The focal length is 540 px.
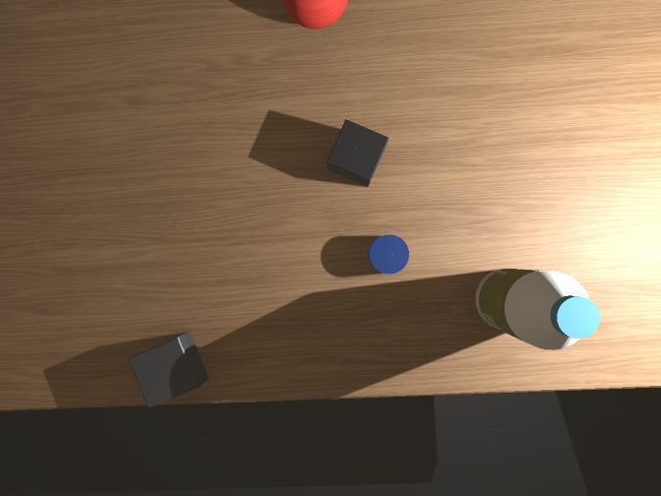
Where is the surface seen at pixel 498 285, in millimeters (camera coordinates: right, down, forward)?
(152, 34, 497)

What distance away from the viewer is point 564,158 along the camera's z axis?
562 mm

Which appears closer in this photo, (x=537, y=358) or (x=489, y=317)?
(x=489, y=317)

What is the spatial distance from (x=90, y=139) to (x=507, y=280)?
449 millimetres

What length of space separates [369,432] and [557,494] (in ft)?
1.556

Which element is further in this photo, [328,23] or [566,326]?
[328,23]

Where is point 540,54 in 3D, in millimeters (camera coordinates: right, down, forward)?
(216, -199, 564)

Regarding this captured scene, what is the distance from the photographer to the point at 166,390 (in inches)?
20.73

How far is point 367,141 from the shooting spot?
1.711ft

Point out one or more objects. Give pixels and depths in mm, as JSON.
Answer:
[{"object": "block", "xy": [168, 369], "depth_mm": 527}, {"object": "cylinder", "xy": [389, 254], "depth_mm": 534}, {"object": "cube", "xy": [356, 153], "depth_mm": 521}, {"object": "bottle", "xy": [537, 307], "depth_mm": 420}]

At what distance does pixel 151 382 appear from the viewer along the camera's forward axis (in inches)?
20.75

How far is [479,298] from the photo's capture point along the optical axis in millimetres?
545

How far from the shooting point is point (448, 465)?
52.59 inches

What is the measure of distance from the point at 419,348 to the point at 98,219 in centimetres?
36.6

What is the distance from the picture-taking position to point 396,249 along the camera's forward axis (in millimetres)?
533

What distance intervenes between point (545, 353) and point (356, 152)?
28.1 cm

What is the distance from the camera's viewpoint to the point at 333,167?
53.5 cm
